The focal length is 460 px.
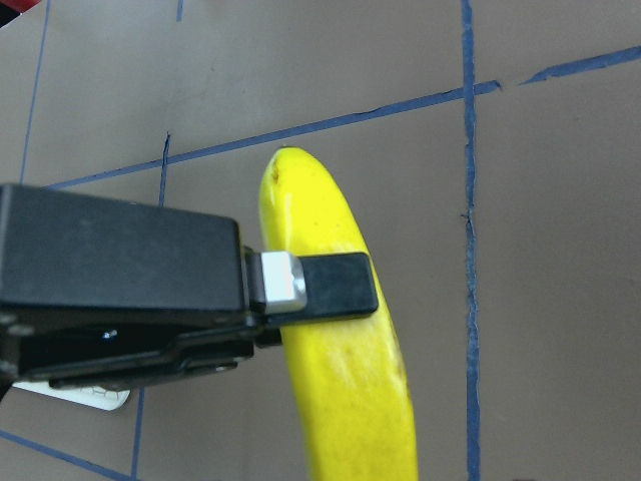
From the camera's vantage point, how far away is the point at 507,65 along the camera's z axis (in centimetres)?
38.5

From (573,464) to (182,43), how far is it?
25.31 inches

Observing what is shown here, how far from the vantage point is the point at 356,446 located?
141 mm

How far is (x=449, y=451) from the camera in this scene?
0.36 meters

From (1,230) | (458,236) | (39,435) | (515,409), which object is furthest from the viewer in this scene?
(39,435)

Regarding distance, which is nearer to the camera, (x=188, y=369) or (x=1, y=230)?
(x=1, y=230)

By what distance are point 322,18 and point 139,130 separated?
31.3 cm

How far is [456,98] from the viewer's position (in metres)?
0.41

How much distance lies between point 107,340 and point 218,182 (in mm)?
445

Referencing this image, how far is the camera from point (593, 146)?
0.34m

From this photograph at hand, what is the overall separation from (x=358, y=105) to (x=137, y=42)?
427 millimetres

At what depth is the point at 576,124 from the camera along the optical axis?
0.35 metres

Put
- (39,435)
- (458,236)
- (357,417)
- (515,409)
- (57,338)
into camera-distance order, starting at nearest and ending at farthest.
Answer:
(57,338), (357,417), (515,409), (458,236), (39,435)

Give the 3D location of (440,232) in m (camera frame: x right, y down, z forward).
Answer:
(0.101, -0.005, 0.393)

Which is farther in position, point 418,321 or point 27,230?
point 418,321

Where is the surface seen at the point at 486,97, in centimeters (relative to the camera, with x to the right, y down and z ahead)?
(13.9, -11.9, 39.0)

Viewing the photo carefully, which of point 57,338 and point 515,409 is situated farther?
point 515,409

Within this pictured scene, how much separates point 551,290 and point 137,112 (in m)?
0.59

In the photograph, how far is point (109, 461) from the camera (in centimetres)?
57.8

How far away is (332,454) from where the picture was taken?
141mm

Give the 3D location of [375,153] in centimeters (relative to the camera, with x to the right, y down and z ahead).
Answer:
(5.1, -8.1, 44.1)

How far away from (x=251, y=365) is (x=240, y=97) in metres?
0.31

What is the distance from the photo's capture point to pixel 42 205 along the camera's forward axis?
4.02 inches
